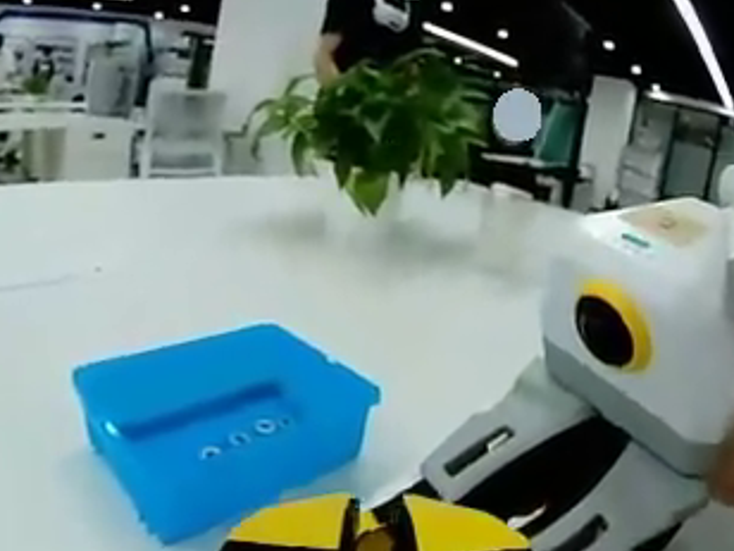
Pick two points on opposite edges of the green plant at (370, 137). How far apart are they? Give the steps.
Real size ≈ 34.0 cm
Opposite edges: (292, 154), (485, 113)
Size in the image = sqrt((485 - 292)^2 + (154 - 113)^2) = 197 px
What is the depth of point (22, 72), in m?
3.991
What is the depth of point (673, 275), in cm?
10.7
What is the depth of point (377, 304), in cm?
60.8
